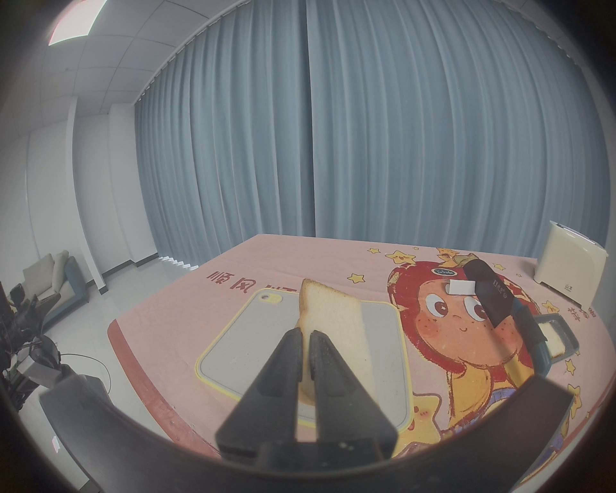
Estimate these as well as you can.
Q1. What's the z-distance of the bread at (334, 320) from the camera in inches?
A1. 4.0 inches.

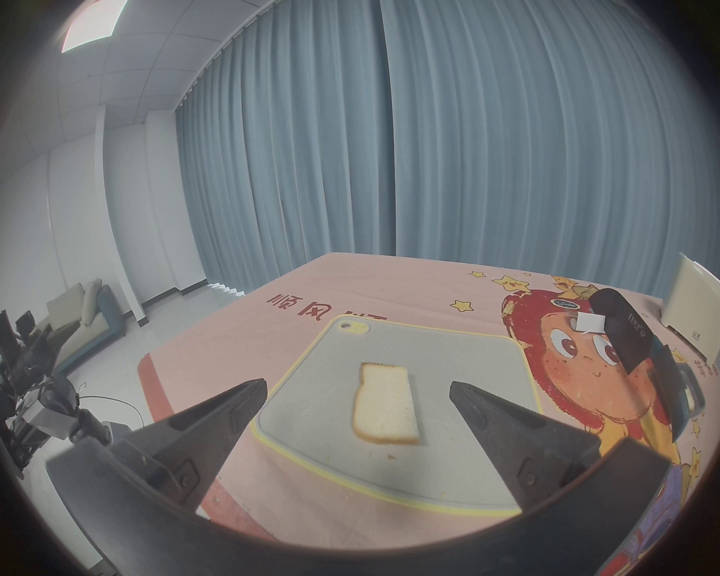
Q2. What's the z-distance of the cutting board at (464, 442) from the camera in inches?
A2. 4.5 inches.

